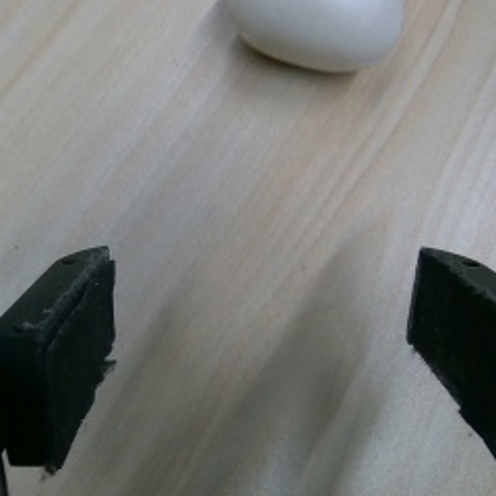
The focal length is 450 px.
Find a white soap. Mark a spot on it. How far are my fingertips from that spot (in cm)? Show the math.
Where the fingertips would meet: pixel (261, 278), depth ≈ 11.4 cm
White soap: pixel (325, 36), depth ≈ 12.2 cm
Forward = object depth - fingertip depth = 12.2 - 11.4 = 0.8 cm
Right of the fingertips ≈ 1.8 cm
Down from the fingertips ≈ -6.5 cm
Straight-line distance = sqrt(forward^2 + right^2 + down^2) = sqrt(0.8^2 + 1.8^2 + (-6.5)^2) = 6.8 cm
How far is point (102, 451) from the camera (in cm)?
12.1
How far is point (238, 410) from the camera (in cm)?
12.4
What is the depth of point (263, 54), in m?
0.15
